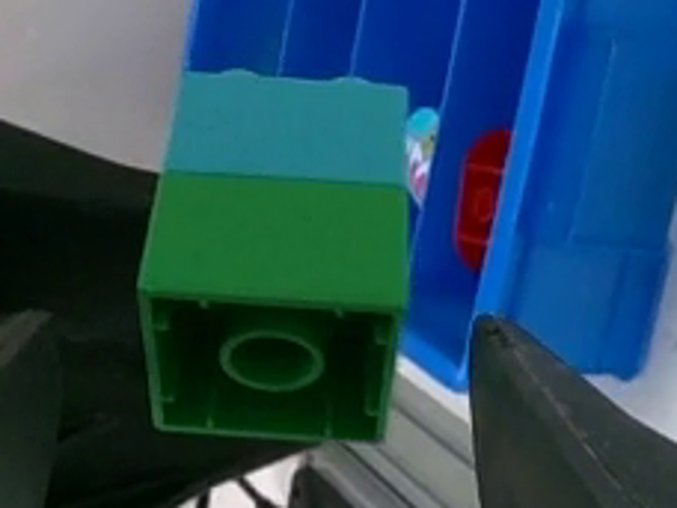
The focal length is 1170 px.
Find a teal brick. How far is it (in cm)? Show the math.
Location: (241, 126)
Opposite edges: (176, 120), (401, 135)
Size in the image = sqrt((401 - 176)^2 + (135 - 120)^2) = 225 px
Physical size ≈ 2.9 cm
Distance = focal length * physical size / size in the image = 1170 * 2.9 / 225 = 15.1 cm
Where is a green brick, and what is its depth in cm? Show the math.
Location: (274, 277)
Opposite edges: (141, 298), (402, 319)
Size in the image = sqrt((402 - 141)^2 + (319 - 298)^2) = 262 px
Physical size ≈ 3.1 cm
Distance = focal length * physical size / size in the image = 1170 * 3.1 / 262 = 13.8 cm
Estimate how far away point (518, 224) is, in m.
0.401
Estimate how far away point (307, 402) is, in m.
0.155
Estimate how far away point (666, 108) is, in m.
0.427
